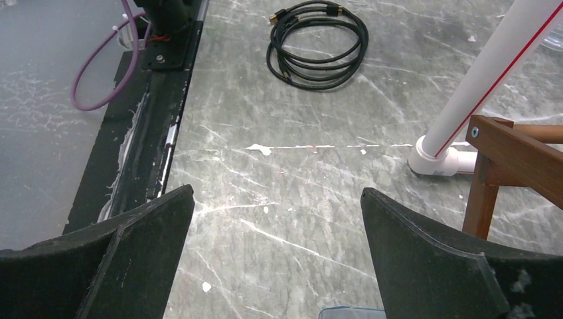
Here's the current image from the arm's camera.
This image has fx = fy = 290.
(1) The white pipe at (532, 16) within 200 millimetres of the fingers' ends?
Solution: yes
